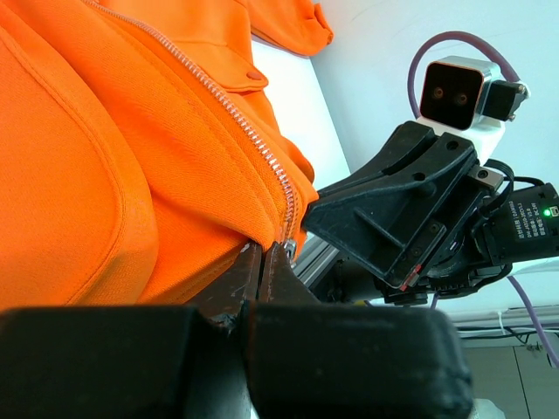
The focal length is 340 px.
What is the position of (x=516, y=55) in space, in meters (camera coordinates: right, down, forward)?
(0.411, -0.273, 0.588)

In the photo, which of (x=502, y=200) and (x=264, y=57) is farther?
(x=264, y=57)

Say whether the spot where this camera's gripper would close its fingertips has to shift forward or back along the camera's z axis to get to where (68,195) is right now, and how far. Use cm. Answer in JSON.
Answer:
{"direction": "back", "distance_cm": 2.6}

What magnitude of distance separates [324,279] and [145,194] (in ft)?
1.204

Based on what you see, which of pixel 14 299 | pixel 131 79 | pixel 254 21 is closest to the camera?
pixel 14 299

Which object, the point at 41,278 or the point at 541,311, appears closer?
the point at 41,278

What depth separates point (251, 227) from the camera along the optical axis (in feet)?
0.432

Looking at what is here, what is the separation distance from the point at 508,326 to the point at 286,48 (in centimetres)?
67.0

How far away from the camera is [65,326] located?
0.108 feet

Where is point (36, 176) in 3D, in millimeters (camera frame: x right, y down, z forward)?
(-87, -13, 121)

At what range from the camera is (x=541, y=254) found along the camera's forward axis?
0.841ft

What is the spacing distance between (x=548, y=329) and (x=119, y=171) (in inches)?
30.68

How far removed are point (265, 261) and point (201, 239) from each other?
0.035 meters

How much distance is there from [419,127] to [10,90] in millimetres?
225

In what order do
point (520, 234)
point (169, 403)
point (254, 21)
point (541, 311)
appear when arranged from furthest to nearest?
point (541, 311) > point (254, 21) > point (520, 234) > point (169, 403)

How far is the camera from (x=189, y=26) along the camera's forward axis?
1.009 ft

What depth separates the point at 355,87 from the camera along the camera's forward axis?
73.9 cm

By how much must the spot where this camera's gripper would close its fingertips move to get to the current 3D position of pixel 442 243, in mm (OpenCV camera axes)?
(111, 3, 71)

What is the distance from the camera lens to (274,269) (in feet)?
0.356

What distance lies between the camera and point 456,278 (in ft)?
1.061

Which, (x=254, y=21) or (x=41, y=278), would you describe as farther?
(x=254, y=21)

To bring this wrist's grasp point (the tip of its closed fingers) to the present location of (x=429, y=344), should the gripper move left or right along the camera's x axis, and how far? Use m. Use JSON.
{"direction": "right", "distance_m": 0.020}

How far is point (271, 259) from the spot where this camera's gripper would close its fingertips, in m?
0.030

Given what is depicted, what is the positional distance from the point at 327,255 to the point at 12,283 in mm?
419

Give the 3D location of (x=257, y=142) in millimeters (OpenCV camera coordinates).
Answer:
(-9, -29, 141)

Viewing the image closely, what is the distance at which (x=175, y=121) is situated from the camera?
5.23 inches

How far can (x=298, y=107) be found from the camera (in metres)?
0.582
